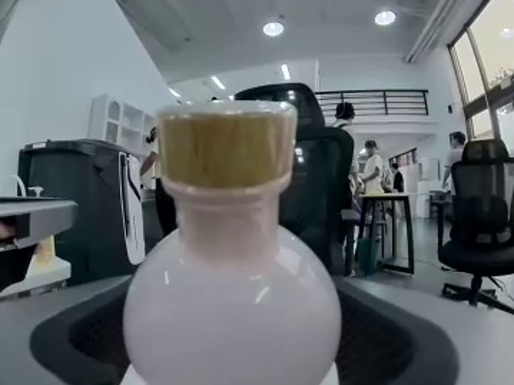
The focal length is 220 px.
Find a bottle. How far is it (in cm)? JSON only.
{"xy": [232, 322], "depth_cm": 4.7}
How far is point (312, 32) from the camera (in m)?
5.70
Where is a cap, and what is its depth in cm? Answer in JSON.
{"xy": [229, 149], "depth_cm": 4.7}
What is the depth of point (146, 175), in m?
2.67
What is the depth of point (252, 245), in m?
0.06
